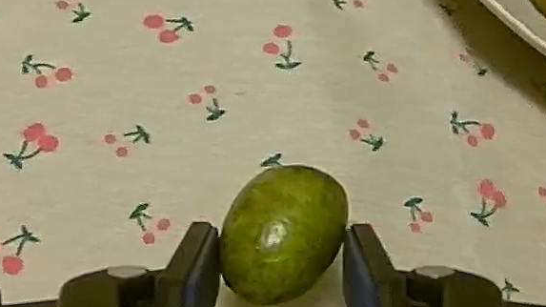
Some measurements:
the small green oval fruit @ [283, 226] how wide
About 2.5 cm
